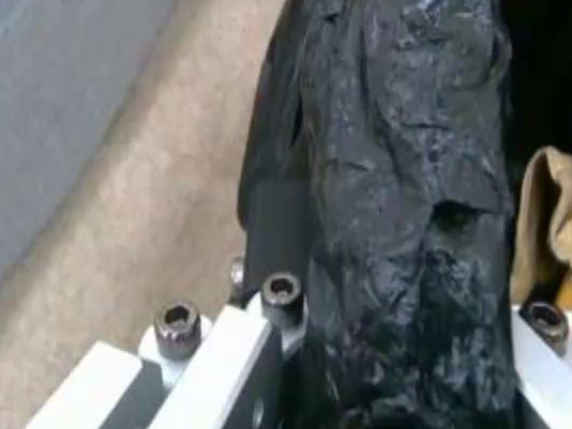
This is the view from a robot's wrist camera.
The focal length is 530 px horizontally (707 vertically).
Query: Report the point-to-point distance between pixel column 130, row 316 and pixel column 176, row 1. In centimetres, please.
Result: 29.9
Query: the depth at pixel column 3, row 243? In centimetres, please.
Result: 49.1
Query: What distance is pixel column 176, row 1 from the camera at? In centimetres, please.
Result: 63.1
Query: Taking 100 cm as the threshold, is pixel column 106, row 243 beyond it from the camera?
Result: No
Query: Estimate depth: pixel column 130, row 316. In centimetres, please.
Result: 49.9
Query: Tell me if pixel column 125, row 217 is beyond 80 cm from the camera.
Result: No
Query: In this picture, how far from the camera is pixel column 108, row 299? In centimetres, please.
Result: 50.6
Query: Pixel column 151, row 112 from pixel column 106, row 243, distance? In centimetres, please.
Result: 12.4
